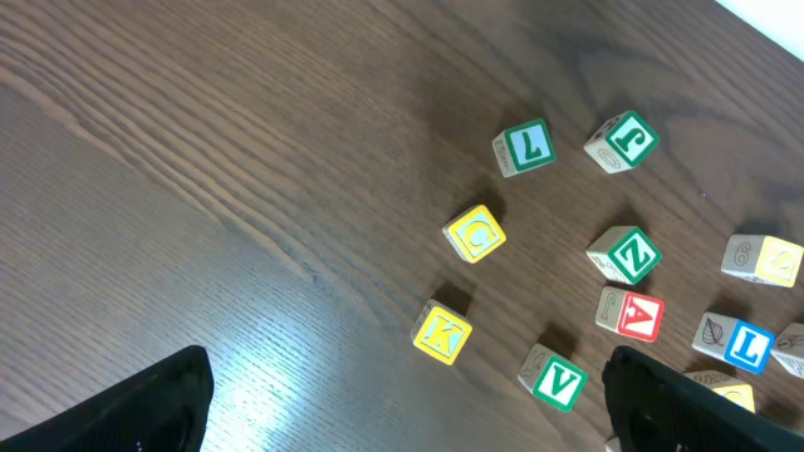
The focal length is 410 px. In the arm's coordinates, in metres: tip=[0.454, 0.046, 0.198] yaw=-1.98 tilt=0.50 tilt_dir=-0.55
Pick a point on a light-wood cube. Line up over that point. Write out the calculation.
Light-wood cube: at (760, 258)
Spot straight below the gripper: (380, 283)
Offset right in the image ≈ 0.262 m
Offset up in the image ≈ 0.022 m
Image right, in the arm's axes = (cos(yaw), sin(yaw)) = (cos(-1.98), sin(-1.98)) = (-0.398, -0.917)
Image up, in the arm's axes = (-sin(yaw), cos(yaw)) = (0.917, -0.398)
Move = offset right · image right + offset up · image up = 0.262 · (-0.398, -0.917) + 0.022 · (0.917, -0.398) = (-0.084, -0.249) m
Target = tip + move = (0.454, 0.046) + (-0.084, -0.249) = (0.370, -0.203) m
Length of the move = √((-0.084)² + (-0.249)²) = 0.263 m
Lined up to begin with (within 0.02 m)? 0.263 ≥ 0.02, so no
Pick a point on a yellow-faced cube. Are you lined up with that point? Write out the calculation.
Yellow-faced cube: at (472, 231)
Spot straight below the gripper: (380, 283)
Offset right in the image ≈ 0.059 m
Offset up in the image ≈ 0.038 m
Image right, in the arm's axes = (cos(yaw), sin(yaw)) = (cos(-1.98), sin(-1.98)) = (-0.398, -0.917)
Image up, in the arm's axes = (-sin(yaw), cos(yaw)) = (0.917, -0.398)
Move = offset right · image right + offset up · image up = 0.059 · (-0.398, -0.917) + 0.038 · (0.917, -0.398) = (0.011, -0.069) m
Target = tip + move = (0.454, 0.046) + (0.011, -0.069) = (0.465, -0.023) m
Length of the move = √(0.011² + (-0.069)²) = 0.070 m
Lined up (within 0.02 m)? 0.070 ≥ 0.02, so no
